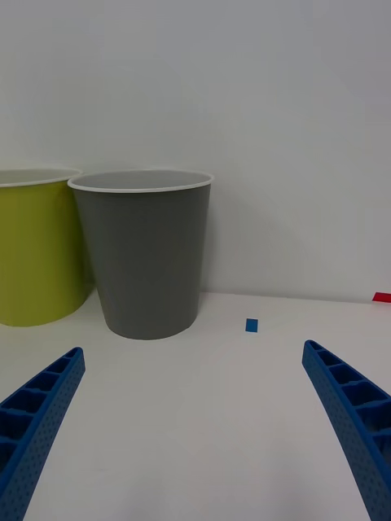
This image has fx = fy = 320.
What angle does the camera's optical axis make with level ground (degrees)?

22

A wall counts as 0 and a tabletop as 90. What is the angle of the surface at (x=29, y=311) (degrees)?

5

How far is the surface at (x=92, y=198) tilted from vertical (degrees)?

11

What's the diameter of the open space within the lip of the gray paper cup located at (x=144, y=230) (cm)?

19

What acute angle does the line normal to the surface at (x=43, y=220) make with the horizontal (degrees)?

10

